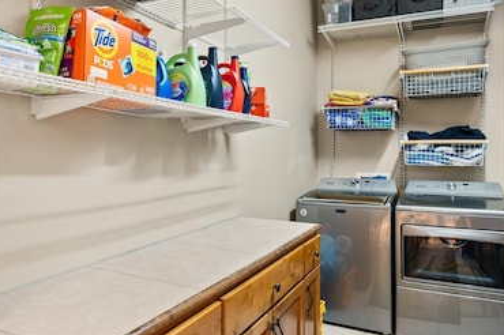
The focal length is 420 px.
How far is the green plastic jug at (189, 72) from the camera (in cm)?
163.0
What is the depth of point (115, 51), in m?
1.212
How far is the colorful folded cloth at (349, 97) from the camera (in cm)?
345.7
